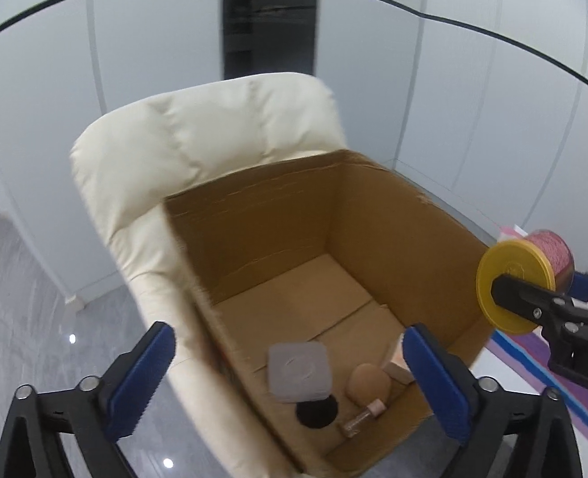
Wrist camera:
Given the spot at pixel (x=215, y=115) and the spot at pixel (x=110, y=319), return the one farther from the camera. the spot at pixel (x=110, y=319)
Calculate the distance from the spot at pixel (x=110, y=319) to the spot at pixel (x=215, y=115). 833 millimeters
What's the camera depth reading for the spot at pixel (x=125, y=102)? 592 millimeters
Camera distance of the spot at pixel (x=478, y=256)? 266 millimeters
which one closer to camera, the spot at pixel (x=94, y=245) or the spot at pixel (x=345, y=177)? the spot at pixel (x=345, y=177)
